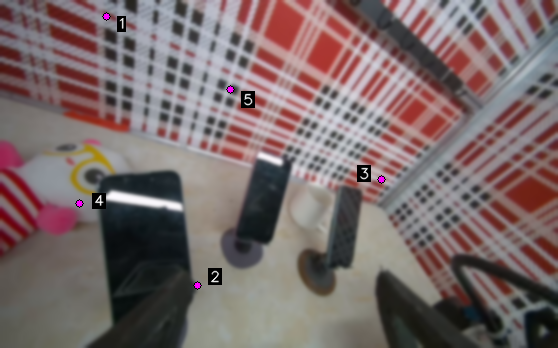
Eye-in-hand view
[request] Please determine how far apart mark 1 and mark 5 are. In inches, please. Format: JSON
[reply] {"result_in": 9.9}
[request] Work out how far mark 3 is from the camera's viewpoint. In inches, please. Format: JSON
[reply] {"result_in": 31.5}
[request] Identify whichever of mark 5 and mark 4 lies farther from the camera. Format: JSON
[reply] {"result": "mark 5"}
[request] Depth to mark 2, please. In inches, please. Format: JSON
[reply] {"result_in": 11.9}
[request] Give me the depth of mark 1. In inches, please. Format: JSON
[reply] {"result_in": 14.6}
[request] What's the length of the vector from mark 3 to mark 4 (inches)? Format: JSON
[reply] {"result_in": 33.8}
